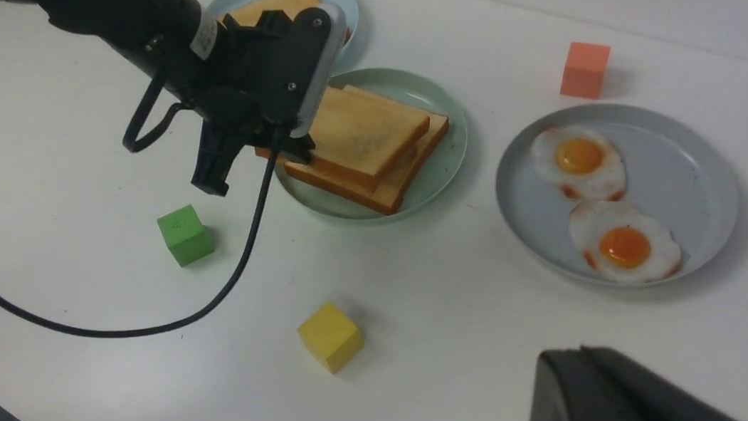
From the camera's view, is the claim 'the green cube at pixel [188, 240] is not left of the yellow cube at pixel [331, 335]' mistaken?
yes

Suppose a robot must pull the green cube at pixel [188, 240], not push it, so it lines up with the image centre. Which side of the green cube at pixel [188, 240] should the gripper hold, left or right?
right

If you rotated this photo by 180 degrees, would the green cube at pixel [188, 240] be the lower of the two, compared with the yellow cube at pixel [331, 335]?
yes

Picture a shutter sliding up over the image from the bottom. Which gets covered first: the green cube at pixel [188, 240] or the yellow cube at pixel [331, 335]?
the yellow cube

